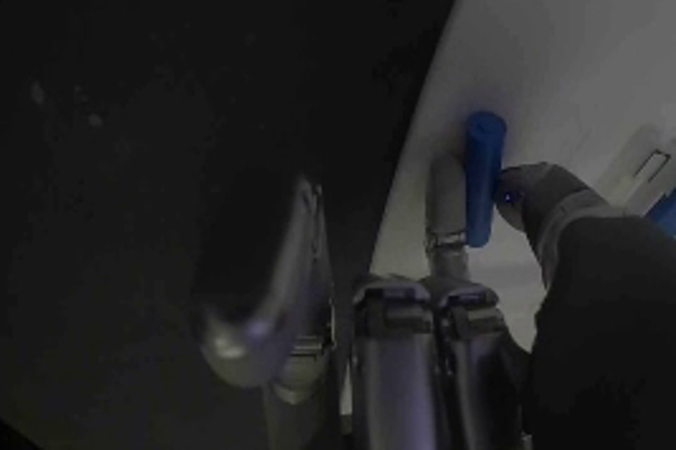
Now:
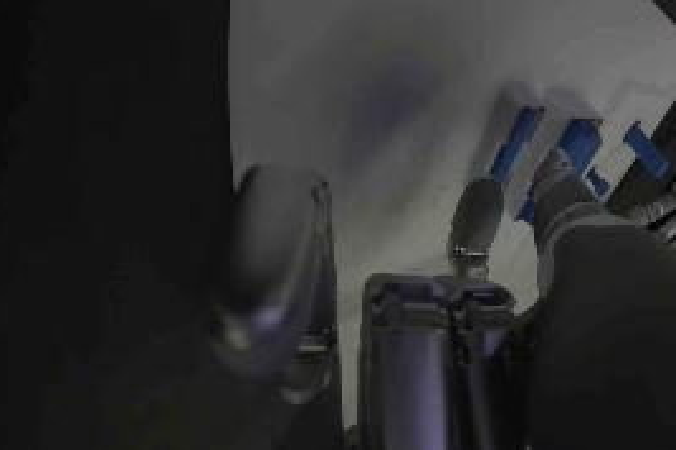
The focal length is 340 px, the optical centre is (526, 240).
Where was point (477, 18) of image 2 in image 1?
[630, 55]
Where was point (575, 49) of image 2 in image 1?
out of view
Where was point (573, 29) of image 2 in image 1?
out of view
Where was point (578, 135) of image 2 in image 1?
out of view
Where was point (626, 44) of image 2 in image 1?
out of view
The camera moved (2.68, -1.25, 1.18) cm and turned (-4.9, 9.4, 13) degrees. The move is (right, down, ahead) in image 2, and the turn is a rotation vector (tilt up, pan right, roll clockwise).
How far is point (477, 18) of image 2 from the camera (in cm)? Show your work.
In image 1: (630, 55)
Lens distortion: too large to triangulate
Depth ≈ 12.8 cm
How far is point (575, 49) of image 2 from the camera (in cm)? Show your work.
In image 1: out of view, so can't triangulate
Depth ≈ 18.6 cm
